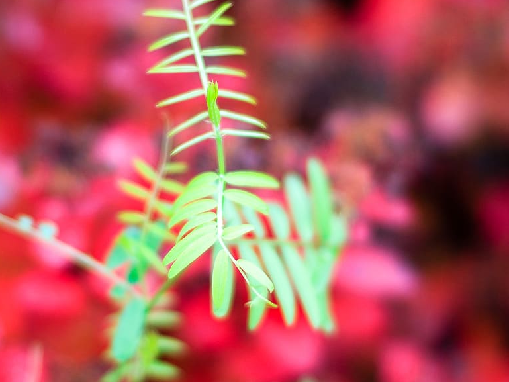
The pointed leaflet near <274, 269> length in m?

0.021 m

